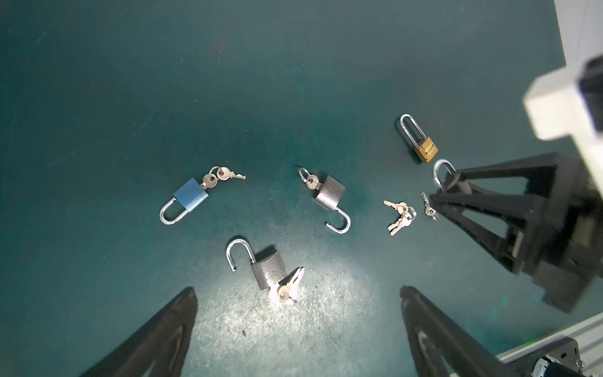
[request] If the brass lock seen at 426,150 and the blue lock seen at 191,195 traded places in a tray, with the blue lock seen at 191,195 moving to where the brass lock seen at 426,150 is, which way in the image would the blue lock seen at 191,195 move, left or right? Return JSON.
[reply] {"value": "right"}
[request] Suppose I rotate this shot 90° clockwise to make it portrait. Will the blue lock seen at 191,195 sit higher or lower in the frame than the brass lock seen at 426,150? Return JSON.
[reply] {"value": "higher"}
